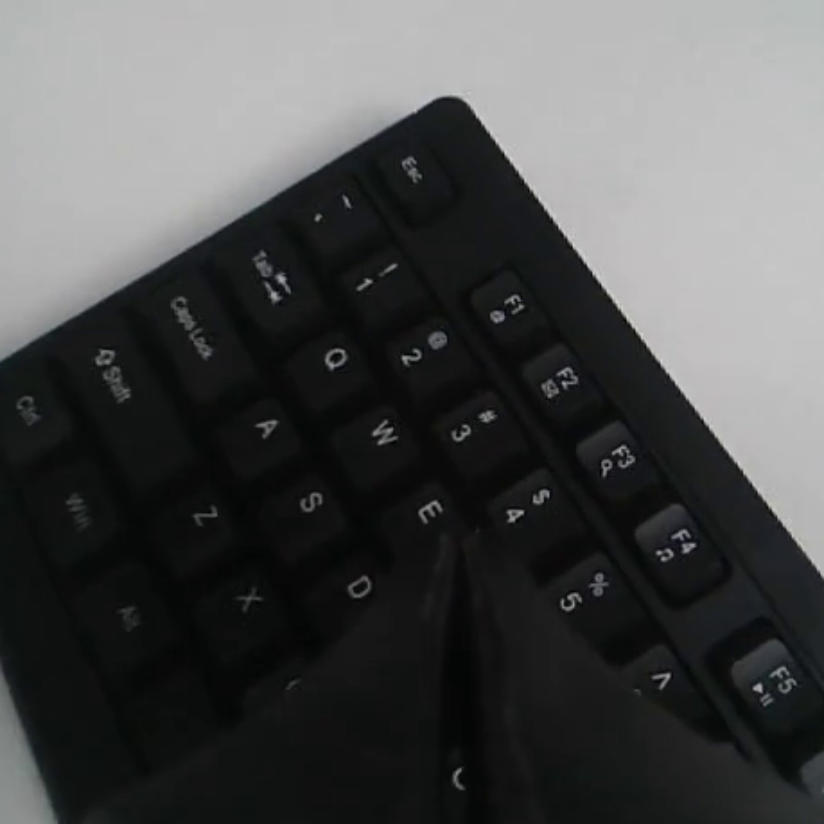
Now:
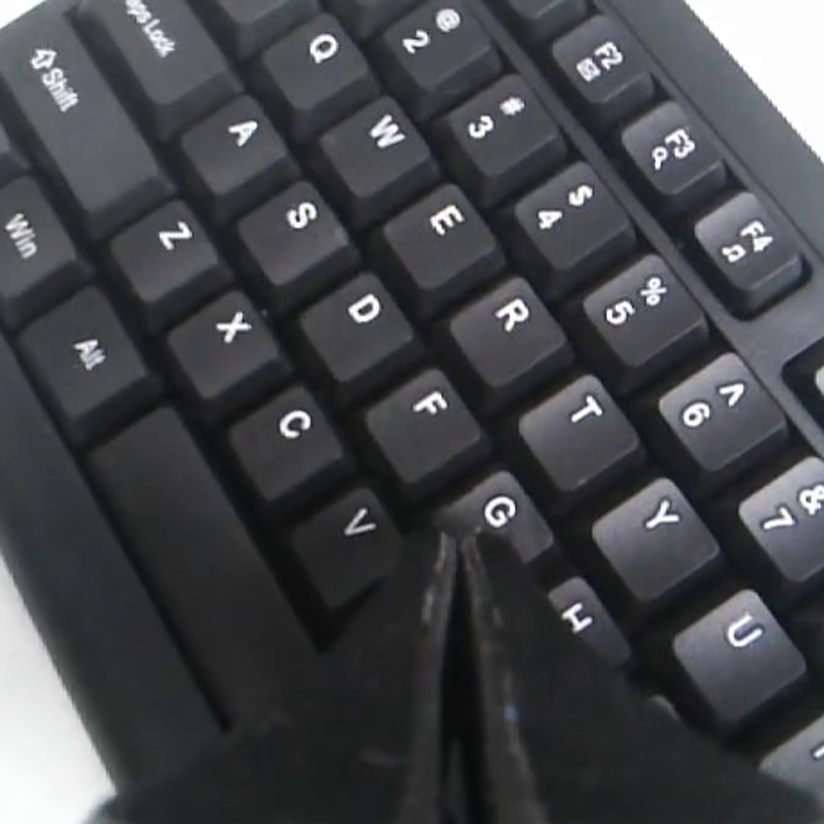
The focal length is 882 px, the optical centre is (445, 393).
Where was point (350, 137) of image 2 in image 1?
[355, 436]
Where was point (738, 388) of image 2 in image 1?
[666, 676]
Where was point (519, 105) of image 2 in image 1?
[493, 416]
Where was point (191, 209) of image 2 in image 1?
[219, 494]
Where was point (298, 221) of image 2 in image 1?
[308, 507]
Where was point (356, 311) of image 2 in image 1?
[352, 589]
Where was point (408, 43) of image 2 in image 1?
[405, 359]
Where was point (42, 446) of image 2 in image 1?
[85, 695]
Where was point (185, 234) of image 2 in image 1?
[214, 514]
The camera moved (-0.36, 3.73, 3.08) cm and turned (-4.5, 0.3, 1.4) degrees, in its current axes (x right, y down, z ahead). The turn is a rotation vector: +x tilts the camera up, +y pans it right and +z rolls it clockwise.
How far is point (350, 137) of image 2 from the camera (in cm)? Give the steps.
Match in image 1: (355, 436)
Lens distortion: small
Corrected for the turn = (355, 436) rotated by (4.5, -0.3, -1.4) degrees = (351, 369)
Parallax in y = 369 - 137 = 232 px
Pixels from centre = 369 - 393 = -24 px
Depth = (focal length * move down - pixels from centre * move ahead) / parallax = (882 * 3.73 - (-24) * 3.08) / 232 = (3289.86 - (-73.92)) / 232 = 3363.78 / 232 = 14.5 cm
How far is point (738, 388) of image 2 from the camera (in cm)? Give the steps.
Match in image 1: (666, 676)
Lens distortion: small
Corrected for the turn = (666, 676) rotated by (4.5, -0.3, -1.4) degrees = (662, 596)
Parallax in y = 596 - 388 = 208 px
Pixels from centre = 596 - 393 = 203 px
Depth = (focal length * move down - pixels from centre * move ahead) / parallax = (882 * 3.73 - 203 * 3.08) / 208 = (3289.86 - 625.24) / 208 = 2664.62 / 208 = 12.8 cm
